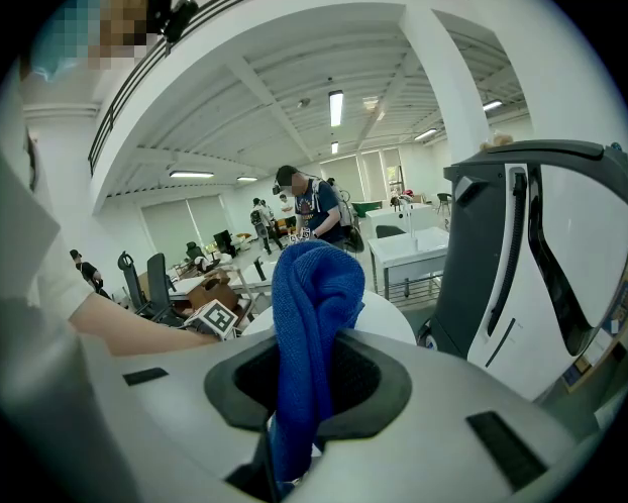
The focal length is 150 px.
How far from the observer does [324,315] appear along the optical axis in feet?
0.299

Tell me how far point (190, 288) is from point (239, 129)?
2759 mm

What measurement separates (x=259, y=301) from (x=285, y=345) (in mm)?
1636

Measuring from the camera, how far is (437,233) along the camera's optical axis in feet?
3.609

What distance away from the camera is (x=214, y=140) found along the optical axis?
2197mm

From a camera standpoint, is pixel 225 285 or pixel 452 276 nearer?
pixel 452 276

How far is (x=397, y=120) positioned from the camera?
296.3 centimetres

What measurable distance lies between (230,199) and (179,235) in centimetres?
209.0

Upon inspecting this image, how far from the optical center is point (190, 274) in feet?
11.247

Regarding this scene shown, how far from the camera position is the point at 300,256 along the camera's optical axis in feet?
0.321

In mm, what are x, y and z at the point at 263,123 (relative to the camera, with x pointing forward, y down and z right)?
(2247, -2372, -936)

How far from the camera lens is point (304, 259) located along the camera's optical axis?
0.095m

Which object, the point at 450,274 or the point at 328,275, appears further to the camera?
the point at 450,274

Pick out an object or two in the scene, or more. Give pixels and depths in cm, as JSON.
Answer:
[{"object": "bunched cloth", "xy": [310, 298], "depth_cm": 9.3}]

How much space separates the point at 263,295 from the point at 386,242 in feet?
4.534

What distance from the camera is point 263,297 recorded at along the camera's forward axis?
1602 millimetres

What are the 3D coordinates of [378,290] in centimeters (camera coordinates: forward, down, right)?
(157.7, 42.7, 70.4)
